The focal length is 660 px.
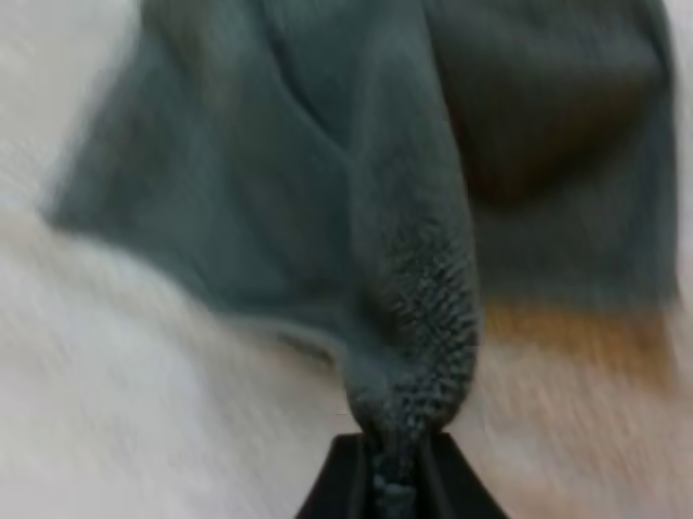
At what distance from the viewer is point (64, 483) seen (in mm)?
286

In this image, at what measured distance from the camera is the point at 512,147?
0.846 ft

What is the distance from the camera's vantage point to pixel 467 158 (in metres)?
0.258

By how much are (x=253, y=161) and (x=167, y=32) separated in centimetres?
6.2

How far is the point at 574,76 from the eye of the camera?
254 millimetres

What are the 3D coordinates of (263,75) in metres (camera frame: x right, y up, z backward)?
(-0.036, 0.077, -0.263)

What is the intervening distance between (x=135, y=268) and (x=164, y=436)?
0.240 feet

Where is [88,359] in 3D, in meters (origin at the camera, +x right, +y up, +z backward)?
(-0.113, -0.038, -0.283)

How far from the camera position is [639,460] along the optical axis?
282mm

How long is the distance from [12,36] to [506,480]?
0.919 feet

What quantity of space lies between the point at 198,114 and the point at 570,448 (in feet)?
0.685

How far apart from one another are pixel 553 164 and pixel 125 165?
0.566ft

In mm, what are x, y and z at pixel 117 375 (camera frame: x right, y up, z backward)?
(-101, -45, -283)

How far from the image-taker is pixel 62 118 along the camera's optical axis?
10.89 inches

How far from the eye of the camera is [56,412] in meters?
0.284

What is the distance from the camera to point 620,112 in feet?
0.848

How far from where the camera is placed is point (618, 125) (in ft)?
0.853
